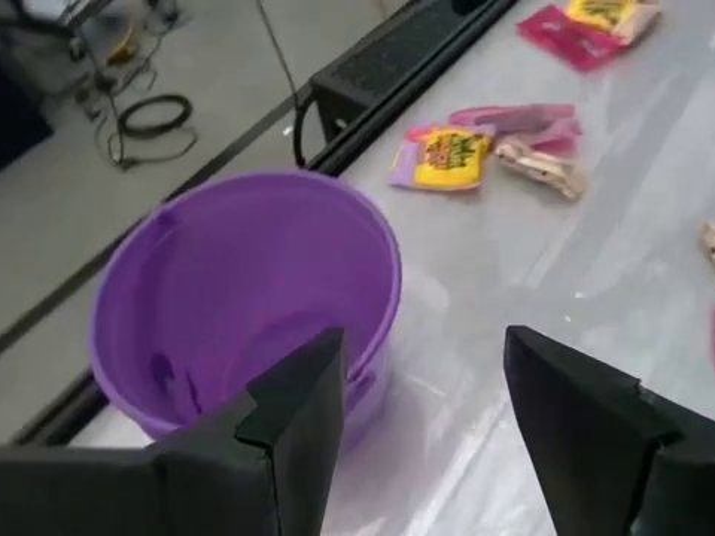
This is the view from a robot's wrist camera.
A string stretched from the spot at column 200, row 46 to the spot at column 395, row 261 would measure 99 inches.
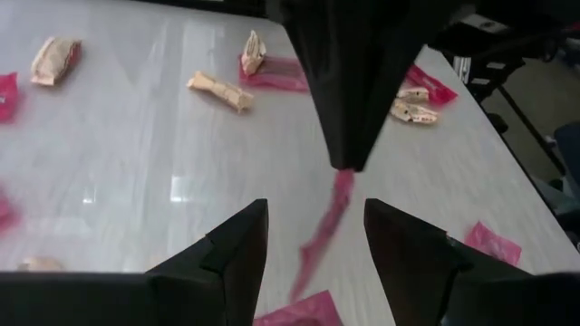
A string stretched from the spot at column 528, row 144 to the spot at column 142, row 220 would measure 74 inches.
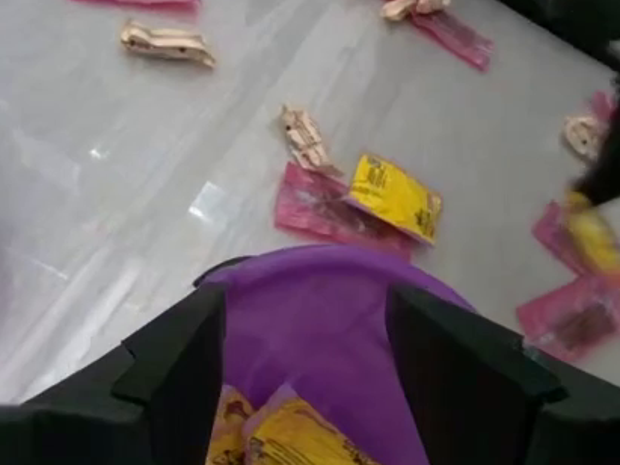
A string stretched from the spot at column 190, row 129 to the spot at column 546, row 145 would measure 15 inches.
